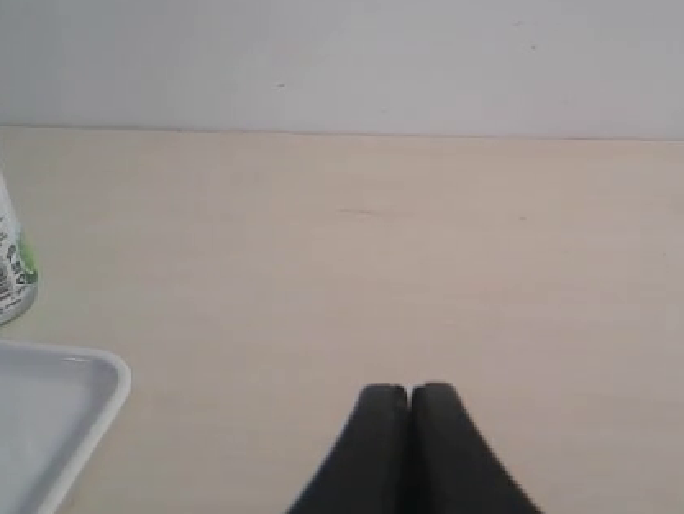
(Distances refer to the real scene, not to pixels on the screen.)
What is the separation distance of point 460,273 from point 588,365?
11.0 centimetres

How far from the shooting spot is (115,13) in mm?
658

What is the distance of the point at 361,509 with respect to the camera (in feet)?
0.275

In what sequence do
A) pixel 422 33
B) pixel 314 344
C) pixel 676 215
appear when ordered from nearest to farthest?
pixel 314 344 < pixel 676 215 < pixel 422 33

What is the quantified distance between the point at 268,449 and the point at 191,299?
136 mm

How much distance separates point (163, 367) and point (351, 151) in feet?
0.972

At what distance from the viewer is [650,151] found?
0.672m

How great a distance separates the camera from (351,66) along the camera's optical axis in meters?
0.664

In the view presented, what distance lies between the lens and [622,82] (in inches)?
25.54

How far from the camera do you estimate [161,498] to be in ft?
1.207

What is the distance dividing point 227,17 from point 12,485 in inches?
15.86

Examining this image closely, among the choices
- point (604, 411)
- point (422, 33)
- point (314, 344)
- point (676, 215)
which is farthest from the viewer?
point (422, 33)

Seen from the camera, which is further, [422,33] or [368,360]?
[422,33]

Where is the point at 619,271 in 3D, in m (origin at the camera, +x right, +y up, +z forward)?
(0.180, -0.010, 0.515)

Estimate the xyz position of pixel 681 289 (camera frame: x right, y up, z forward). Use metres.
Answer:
(0.214, -0.021, 0.498)

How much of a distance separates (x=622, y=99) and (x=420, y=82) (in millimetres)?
169

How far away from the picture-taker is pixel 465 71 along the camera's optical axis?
0.656 metres

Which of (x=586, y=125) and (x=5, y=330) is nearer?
(x=5, y=330)

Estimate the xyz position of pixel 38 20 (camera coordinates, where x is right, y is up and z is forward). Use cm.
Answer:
(-24.4, 19.1, 67.0)

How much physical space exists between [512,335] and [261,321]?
14.5cm

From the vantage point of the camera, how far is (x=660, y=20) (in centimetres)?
61.4

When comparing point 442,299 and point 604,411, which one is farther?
point 442,299

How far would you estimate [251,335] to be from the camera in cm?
46.5
